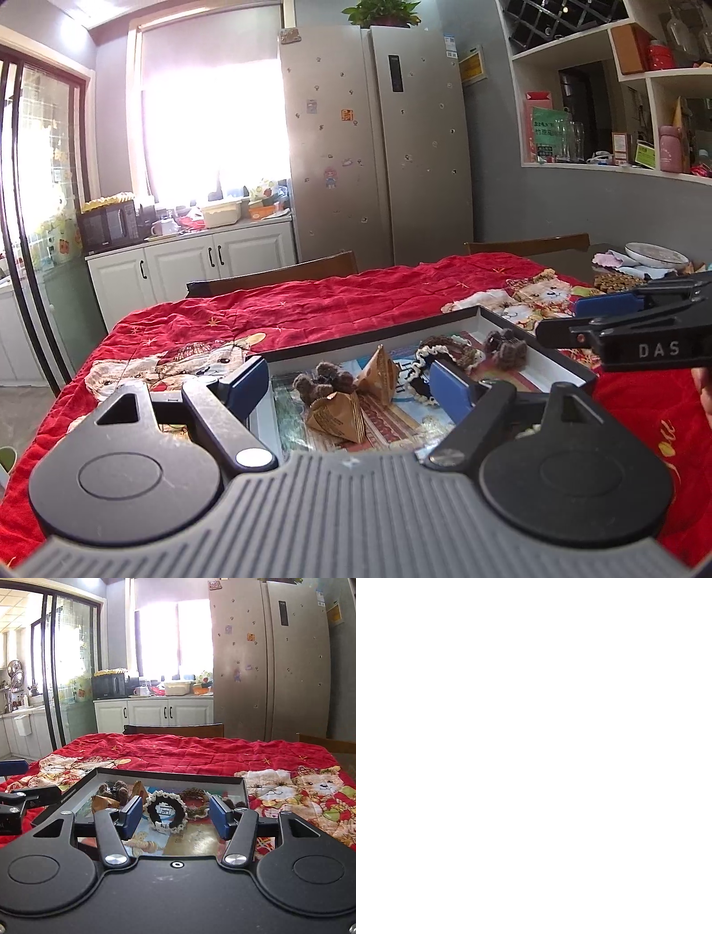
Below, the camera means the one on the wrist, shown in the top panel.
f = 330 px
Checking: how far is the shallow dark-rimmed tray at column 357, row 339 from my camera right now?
approx. 39.8 centimetres

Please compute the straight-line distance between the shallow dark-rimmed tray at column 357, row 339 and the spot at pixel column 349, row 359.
approx. 2.6 centimetres

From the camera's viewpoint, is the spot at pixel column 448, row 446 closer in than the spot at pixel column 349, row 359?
yes

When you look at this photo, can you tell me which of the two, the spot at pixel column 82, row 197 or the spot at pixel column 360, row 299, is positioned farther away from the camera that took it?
the spot at pixel column 82, row 197

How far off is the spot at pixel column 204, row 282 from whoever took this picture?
approx. 80.3 centimetres

